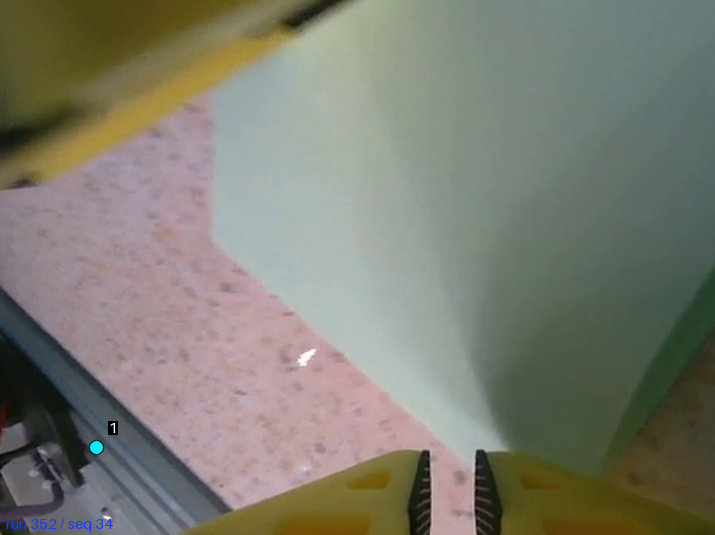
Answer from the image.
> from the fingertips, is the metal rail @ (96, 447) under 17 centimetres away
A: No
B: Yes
A
